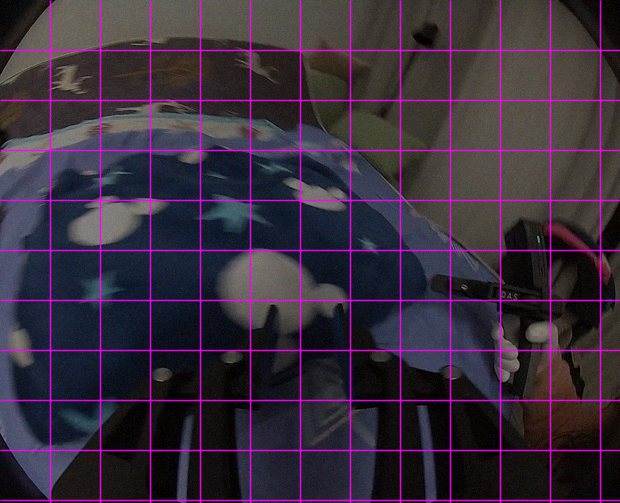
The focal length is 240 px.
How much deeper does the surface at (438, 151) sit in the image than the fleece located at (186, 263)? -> 96.1 centimeters
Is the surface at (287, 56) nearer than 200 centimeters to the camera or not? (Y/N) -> Y
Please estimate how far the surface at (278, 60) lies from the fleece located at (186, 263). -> 138.0 centimeters
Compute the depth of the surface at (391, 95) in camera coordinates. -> 121.0 centimeters
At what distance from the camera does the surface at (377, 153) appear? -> 111.1 centimeters
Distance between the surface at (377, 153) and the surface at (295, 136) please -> 49.5 centimeters
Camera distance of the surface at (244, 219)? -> 19.0 centimeters
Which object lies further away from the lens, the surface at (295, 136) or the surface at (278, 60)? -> the surface at (278, 60)
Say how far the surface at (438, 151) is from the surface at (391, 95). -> 49.1 centimeters
